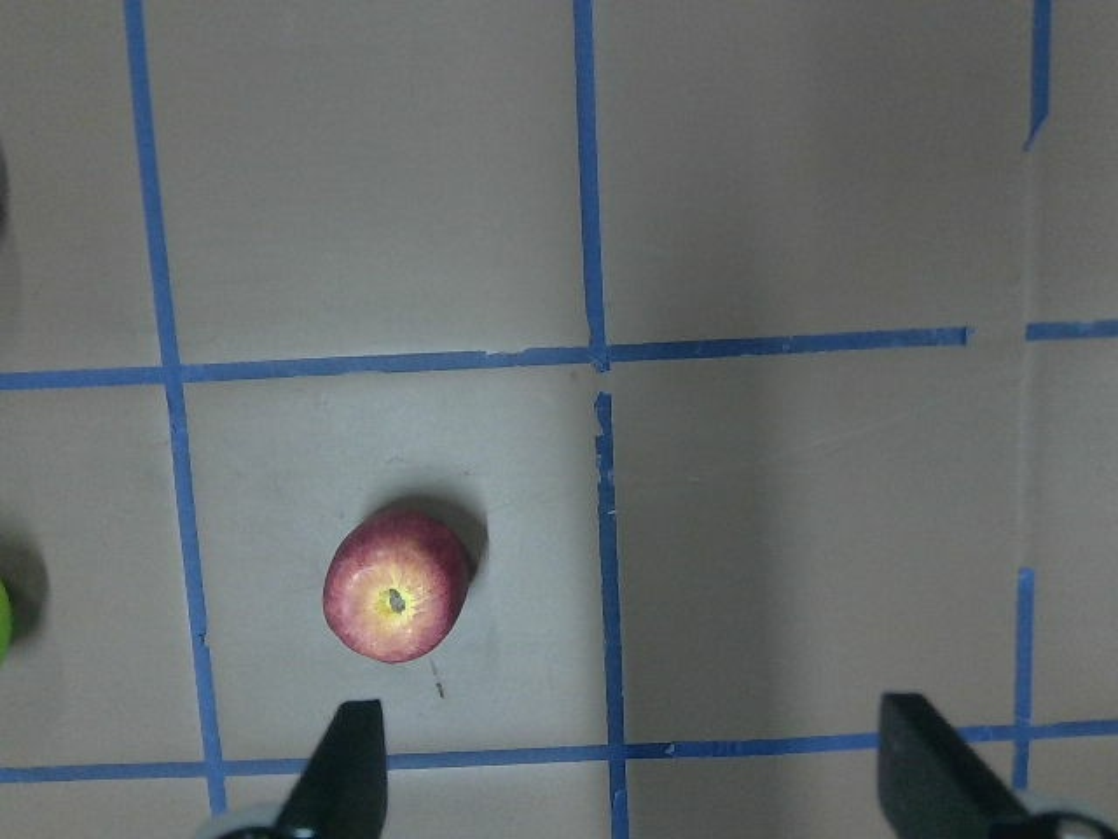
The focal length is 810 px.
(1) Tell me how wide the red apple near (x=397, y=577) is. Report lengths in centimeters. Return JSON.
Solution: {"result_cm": 6.9}
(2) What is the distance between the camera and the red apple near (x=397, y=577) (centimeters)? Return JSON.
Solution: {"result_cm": 40.7}
